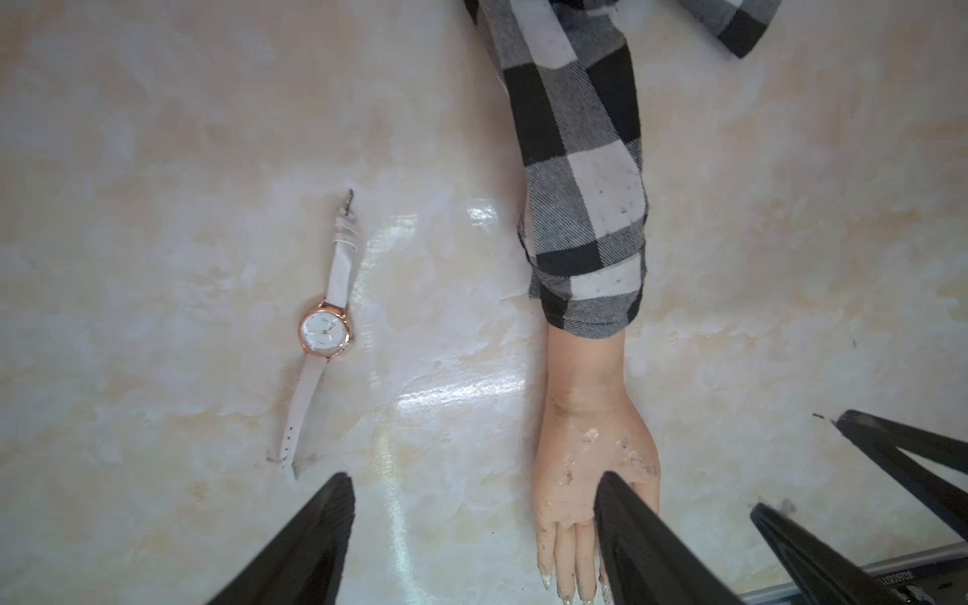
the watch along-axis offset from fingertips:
11.3 cm
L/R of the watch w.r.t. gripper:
left
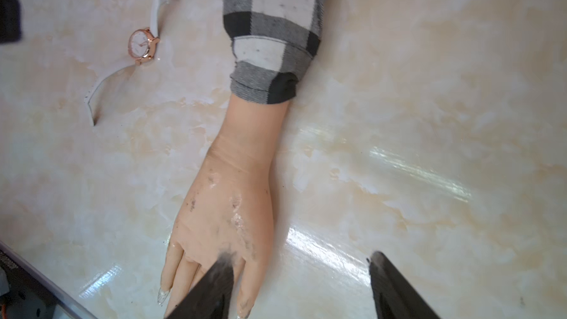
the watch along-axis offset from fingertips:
18.6 cm
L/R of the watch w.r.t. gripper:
left
